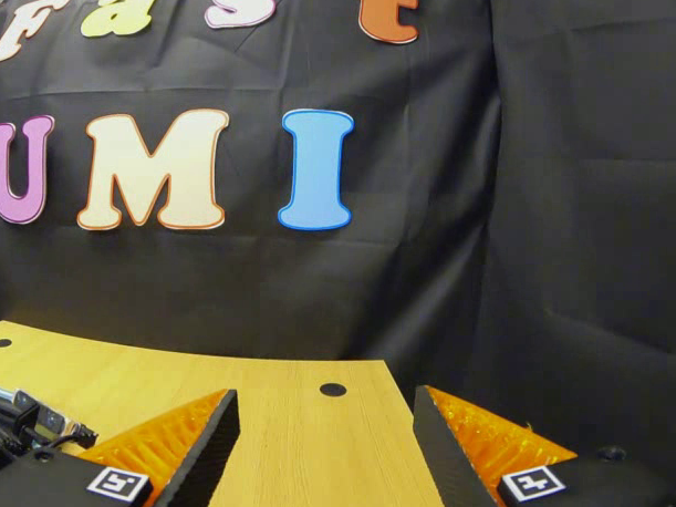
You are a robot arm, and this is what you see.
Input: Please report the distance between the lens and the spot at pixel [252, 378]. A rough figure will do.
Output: 0.73m.
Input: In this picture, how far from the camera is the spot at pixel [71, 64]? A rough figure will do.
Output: 0.67m.
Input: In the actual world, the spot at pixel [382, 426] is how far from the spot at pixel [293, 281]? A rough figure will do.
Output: 0.45m.
